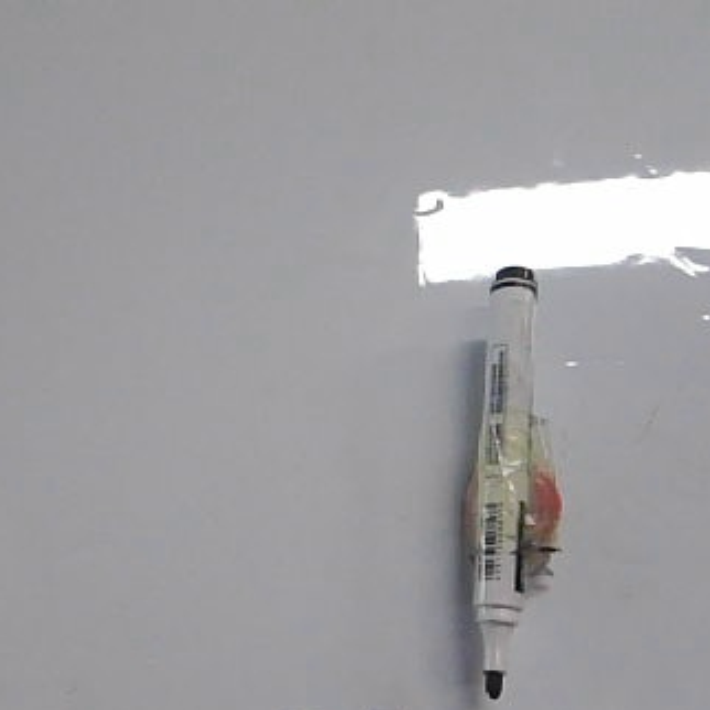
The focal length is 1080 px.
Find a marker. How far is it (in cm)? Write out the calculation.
Position in the image: (506, 428)
Opposite edges: (494, 698), (512, 268)
Apparent size = √((512 − 494)² + (698 − 268)²) = 430 px
Actual size ≈ 13.5 cm
Distance from the camera = focal length × actual size ÷ apparent size = 1080 × 13.5 ÷ 430 = 33.9 cm
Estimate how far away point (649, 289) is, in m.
0.38
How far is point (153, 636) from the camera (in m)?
0.34
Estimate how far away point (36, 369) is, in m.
0.37
